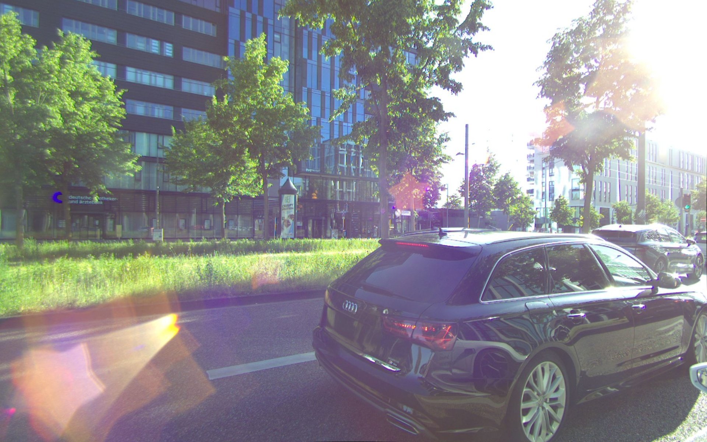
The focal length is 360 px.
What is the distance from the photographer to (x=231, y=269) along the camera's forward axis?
24.3 feet

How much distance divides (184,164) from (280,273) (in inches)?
889

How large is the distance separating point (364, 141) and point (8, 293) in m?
7.30

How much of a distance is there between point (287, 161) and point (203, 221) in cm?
2642

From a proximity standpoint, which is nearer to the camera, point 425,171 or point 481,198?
point 425,171

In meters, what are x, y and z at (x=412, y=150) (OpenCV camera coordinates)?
(3.71, -4.66, 23.87)

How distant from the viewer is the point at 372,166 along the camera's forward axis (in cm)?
973

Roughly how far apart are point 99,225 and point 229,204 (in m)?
13.5

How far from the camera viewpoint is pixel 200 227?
41.5 m

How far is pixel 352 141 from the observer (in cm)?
961

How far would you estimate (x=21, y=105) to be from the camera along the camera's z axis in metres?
13.8

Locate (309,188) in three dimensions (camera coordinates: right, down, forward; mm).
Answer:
(-7507, -5501, 58284)

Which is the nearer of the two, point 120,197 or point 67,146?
point 67,146

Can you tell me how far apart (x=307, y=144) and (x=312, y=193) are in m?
30.8

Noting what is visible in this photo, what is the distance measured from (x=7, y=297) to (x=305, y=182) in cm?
5360

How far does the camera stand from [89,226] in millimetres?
38821

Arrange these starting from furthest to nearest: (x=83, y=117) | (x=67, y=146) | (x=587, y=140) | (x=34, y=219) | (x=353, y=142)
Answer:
1. (x=34, y=219)
2. (x=83, y=117)
3. (x=67, y=146)
4. (x=587, y=140)
5. (x=353, y=142)

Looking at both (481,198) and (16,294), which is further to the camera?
(481,198)

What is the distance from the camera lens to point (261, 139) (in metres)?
18.7

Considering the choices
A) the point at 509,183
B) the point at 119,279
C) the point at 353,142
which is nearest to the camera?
the point at 119,279

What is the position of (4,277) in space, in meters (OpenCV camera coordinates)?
(-6.26, 0.91, 6.45)

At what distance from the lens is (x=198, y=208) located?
4096 cm

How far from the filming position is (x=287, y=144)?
19.2 m
